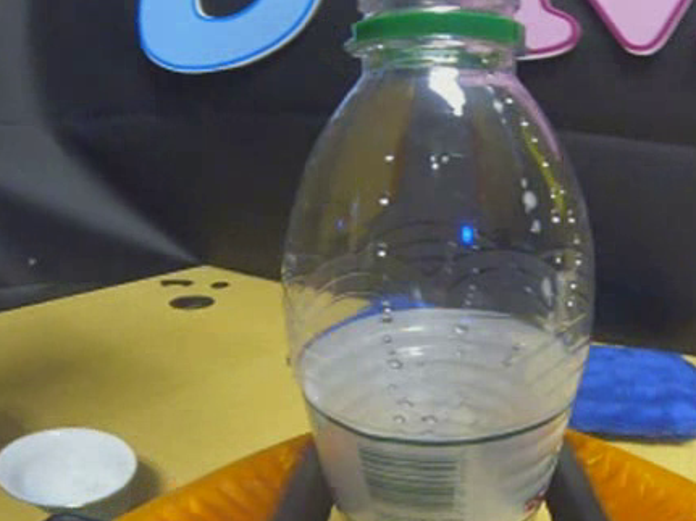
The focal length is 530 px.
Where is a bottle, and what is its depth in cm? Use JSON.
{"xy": [438, 239], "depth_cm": 8.9}
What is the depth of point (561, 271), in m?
0.10
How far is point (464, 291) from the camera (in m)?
0.09
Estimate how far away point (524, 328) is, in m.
0.10
